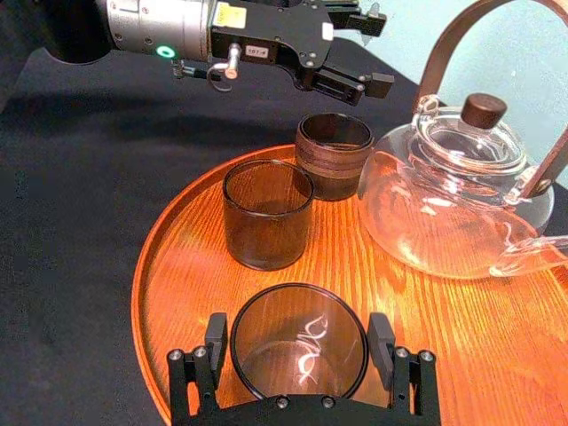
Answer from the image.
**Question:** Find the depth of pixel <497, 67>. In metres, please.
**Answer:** Approx. 0.452 metres.

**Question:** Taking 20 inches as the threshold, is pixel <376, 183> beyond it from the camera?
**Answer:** No.

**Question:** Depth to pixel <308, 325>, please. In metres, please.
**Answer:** Approx. 0.200 metres.

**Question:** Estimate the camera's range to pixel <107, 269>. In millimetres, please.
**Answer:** Approx. 263 millimetres.

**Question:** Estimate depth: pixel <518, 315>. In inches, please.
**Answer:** Approx. 10.0 inches.

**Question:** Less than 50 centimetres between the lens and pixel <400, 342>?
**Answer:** Yes.

